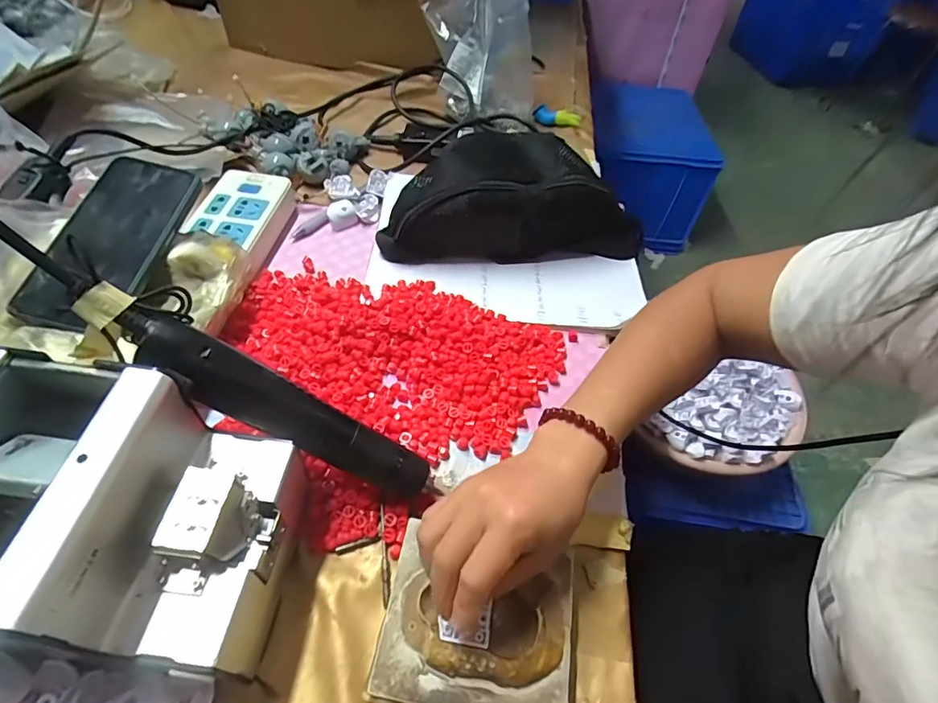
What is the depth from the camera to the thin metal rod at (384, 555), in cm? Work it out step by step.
Opposite edges: (381, 504), (387, 607)
Real span across the line of sight ≈ 7.3 cm
Span in pixels = √((387 - 381)² + (607 - 504)²) = 103 px
Focal length ≈ 500 px
Depth = focal length · real span / span in pixels = 500 · 7.3 / 103 = 35.4 cm
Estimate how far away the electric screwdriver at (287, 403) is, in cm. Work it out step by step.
Opposite edges: (117, 320), (438, 493)
Real span across the line of sight ≈ 24.5 cm
Span in pixels = √((438 - 117)² + (493 - 320)²) = 365 px
Depth = focal length · real span / span in pixels = 500 · 24.5 / 365 = 33.6 cm
